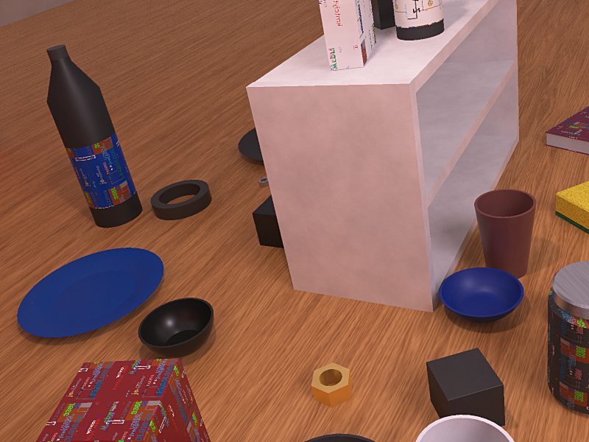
the nut near [333, 391] distance to camera	0.637 metres
estimated 3D distance, the block near [466, 387] to the spot at pixel [241, 200]	0.622 metres
depth of the spot at pixel [442, 245]	0.833 metres
the bowl near [481, 294] / the nut near [333, 391] distance	0.232 metres
range to the block near [466, 387]	0.564 metres
the bowl near [481, 294] depth beyond the spot at pixel [180, 429]	0.304 metres
farther one between the spot at pixel [241, 200] and the spot at pixel [478, 415]	the spot at pixel [241, 200]
